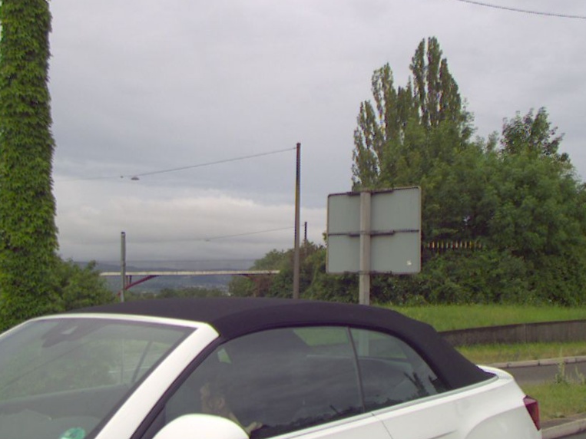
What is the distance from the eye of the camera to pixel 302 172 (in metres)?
43.5

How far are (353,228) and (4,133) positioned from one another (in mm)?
6825

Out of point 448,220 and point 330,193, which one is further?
point 448,220

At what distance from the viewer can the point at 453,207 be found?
115 feet

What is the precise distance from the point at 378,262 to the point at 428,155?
2619 cm

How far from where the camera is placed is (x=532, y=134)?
128 ft

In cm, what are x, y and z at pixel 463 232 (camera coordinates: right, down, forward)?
(764, 67, 3560)

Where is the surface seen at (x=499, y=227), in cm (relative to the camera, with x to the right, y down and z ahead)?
(882, 41, 3401)

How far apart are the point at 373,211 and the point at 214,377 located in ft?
34.7

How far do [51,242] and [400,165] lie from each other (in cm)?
2348

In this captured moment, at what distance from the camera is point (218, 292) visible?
3386 mm

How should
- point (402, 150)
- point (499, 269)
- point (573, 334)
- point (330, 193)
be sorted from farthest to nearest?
point (402, 150)
point (499, 269)
point (573, 334)
point (330, 193)

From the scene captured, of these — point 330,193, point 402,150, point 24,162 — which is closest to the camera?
point 24,162

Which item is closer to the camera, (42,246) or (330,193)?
(42,246)

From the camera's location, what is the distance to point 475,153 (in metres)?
34.7

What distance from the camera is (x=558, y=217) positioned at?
110 feet

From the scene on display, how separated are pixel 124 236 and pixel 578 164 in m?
25.5

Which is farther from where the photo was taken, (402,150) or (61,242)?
(402,150)

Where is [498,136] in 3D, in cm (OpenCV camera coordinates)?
(1114, -423, 4398)

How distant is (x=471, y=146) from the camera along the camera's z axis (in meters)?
42.5

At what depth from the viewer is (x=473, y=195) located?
3503 centimetres

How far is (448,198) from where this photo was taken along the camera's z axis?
34.4 meters

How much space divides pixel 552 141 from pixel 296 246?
13923 millimetres
